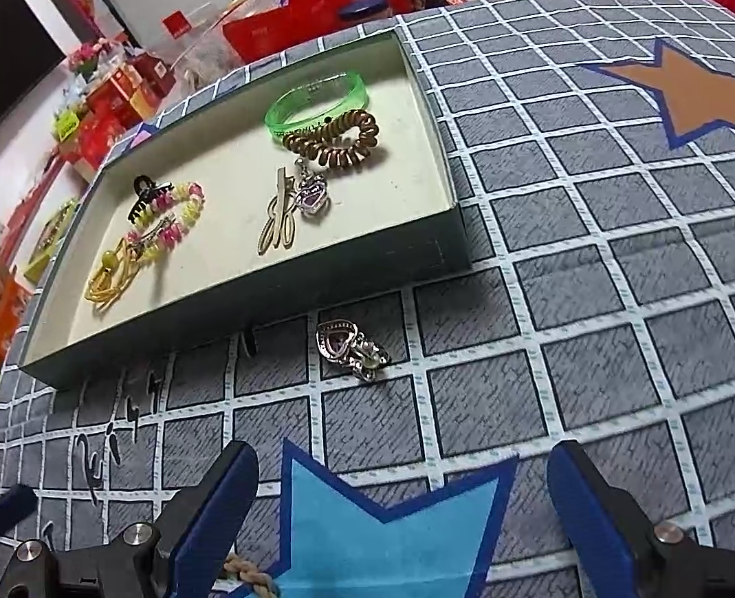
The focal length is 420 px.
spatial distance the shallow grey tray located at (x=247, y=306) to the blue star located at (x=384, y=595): 5.0 inches.
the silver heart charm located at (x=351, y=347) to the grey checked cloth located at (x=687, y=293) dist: 5.4 inches.
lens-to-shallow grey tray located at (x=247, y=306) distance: 7.1 inches.
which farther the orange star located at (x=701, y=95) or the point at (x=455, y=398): The orange star located at (x=701, y=95).
